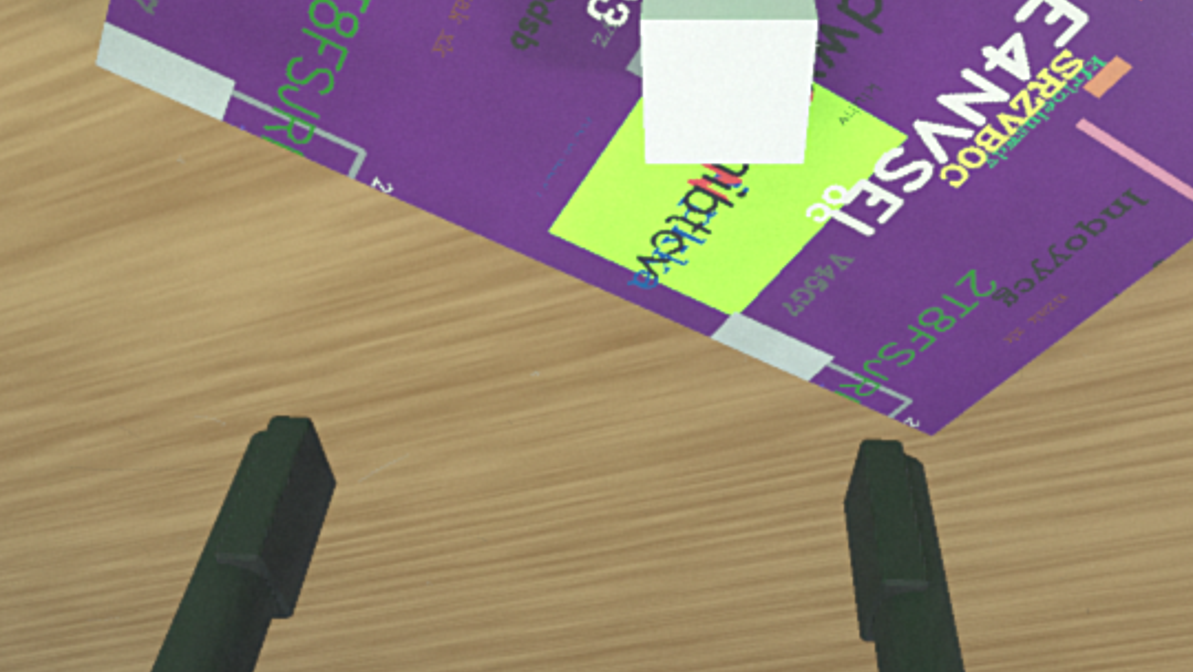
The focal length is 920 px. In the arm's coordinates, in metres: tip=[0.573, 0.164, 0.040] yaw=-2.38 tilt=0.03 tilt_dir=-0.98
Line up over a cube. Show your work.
Cube: at (727, 54)
Where the gripper would land: (625, 108)
Gap right in the picture ≈ 0.018 m
Gap up in the picture ≈ 0.028 m
Picture right, in the arm's axes = (cos(yaw), sin(yaw)) = (cos(-2.38), sin(-2.38)) = (-0.724, -0.690)
Picture up, in the arm's axes = (-sin(yaw), cos(yaw)) = (0.690, -0.724)
Move = gap right × picture right + gap up × picture up = 0.018 × (-0.724, -0.690) + 0.028 × (0.690, -0.724) = (0.006, -0.033) m
New position = tip + move = (0.573, 0.164) + (0.006, -0.033) = (0.579, 0.131) m
Distance to move = √(0.006² + (-0.033)²) = 0.034 m
Lined up to begin with (within 0.02 m)? 0.034 ≥ 0.02, so no
